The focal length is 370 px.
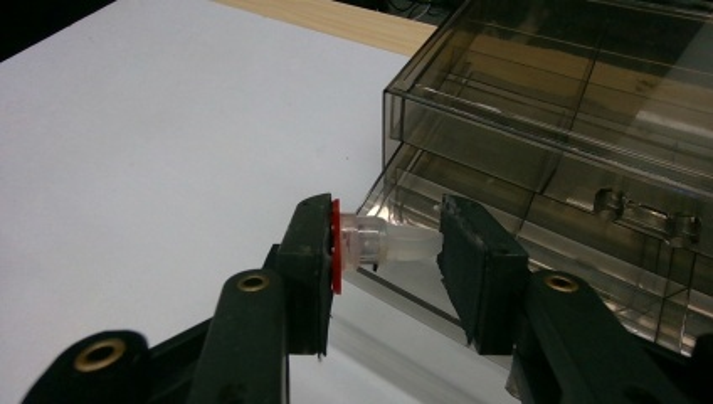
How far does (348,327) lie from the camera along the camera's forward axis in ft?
0.69

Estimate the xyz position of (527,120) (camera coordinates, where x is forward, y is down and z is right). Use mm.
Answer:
(151, -34, 71)

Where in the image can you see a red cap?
(337,248)

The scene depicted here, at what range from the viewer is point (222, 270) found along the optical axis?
234 millimetres

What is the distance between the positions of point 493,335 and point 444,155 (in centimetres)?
12.2

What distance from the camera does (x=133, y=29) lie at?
0.42 meters

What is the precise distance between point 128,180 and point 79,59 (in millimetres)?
207

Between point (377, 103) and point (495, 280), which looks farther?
point (377, 103)

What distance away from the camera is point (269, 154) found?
11.47 inches

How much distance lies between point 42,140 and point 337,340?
314mm

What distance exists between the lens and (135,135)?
313 millimetres

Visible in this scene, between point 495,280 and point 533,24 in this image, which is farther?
point 533,24

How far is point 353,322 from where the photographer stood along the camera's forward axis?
0.690 feet

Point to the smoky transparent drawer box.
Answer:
[540,110]

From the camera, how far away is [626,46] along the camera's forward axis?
208mm

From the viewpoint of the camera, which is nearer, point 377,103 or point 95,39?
point 377,103

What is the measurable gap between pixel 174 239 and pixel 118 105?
0.576 ft

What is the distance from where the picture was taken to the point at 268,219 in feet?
0.83

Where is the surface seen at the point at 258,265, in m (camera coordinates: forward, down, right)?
(0.235, 0.041, -0.063)
